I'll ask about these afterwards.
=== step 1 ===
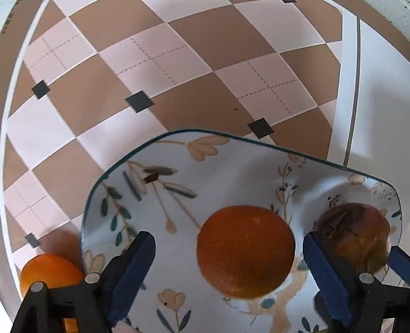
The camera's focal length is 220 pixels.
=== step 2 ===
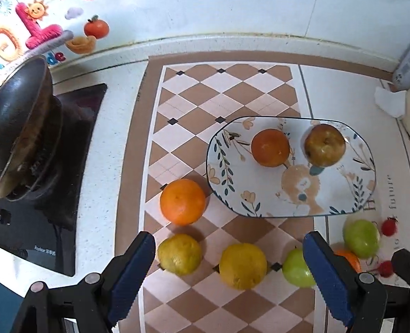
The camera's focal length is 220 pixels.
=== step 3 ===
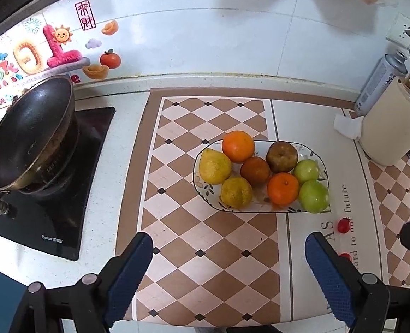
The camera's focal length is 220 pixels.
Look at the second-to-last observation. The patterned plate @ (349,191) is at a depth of twenty-nine centimetres.
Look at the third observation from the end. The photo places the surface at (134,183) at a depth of twelve centimetres.
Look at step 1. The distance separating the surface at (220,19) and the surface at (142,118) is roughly nine centimetres.
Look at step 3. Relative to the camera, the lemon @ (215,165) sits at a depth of thirty-eight centimetres.
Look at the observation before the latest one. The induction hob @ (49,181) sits thirty-six centimetres from the camera.
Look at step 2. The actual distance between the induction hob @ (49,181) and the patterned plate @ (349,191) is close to fifty-five centimetres.
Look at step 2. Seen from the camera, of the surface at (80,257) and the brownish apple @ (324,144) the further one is the surface at (80,257).
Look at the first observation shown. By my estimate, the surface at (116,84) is thirteen centimetres from the camera.
